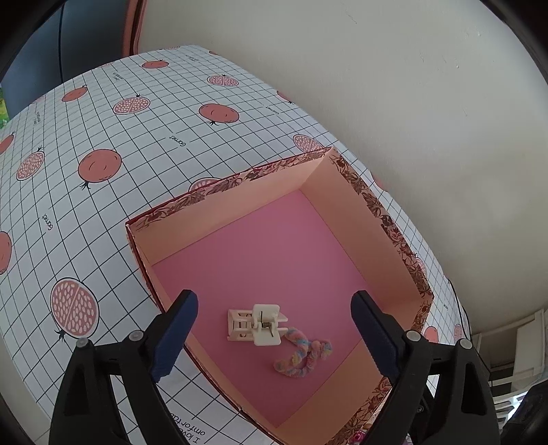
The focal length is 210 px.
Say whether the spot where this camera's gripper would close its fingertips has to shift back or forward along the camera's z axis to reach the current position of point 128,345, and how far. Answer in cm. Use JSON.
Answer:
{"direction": "back", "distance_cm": 7.3}

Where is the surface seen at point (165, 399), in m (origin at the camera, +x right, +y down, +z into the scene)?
(-0.103, 0.158, 0.135)

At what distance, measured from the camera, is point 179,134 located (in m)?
0.269

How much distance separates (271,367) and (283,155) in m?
0.303

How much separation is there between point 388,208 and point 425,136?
188 millimetres

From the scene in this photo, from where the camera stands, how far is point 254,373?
0.179 metres

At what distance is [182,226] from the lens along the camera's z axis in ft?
0.550

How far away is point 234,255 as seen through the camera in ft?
0.739

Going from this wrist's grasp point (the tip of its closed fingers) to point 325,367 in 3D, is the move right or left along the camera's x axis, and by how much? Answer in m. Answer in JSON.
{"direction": "right", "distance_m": 0.063}

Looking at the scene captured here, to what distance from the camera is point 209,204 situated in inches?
6.69

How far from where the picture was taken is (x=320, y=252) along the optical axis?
0.270 metres

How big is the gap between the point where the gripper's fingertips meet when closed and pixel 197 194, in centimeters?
8.5

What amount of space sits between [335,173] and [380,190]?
8.64 inches

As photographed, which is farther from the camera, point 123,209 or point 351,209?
point 351,209

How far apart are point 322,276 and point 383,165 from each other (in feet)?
1.131

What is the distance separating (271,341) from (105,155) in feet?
1.012

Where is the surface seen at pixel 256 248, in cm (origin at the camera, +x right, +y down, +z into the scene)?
(-1.9, 1.5, 23.9)

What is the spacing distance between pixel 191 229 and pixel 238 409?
153 millimetres

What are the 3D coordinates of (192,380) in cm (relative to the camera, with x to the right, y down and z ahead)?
(-7.7, 14.0, 15.6)

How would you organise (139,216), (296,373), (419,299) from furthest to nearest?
(419,299), (296,373), (139,216)

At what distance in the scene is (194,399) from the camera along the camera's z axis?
0.481 ft

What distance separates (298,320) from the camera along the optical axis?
22.0 centimetres

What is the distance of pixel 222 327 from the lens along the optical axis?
189mm

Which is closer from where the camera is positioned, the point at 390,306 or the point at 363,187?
the point at 363,187

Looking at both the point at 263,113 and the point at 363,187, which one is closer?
the point at 363,187

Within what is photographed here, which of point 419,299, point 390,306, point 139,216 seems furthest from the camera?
point 390,306

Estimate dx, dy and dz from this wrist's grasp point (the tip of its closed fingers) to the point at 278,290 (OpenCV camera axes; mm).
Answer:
(6, 26, 96)
